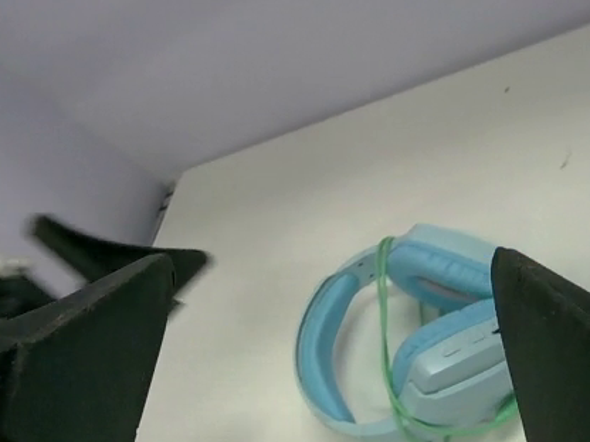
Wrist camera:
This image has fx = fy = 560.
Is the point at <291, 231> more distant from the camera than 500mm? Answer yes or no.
yes
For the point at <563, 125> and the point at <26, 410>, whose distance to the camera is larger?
the point at <563, 125>
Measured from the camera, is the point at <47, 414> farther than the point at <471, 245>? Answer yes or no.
no
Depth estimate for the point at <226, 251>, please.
approx. 794mm
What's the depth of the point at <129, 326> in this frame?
approx. 127mm
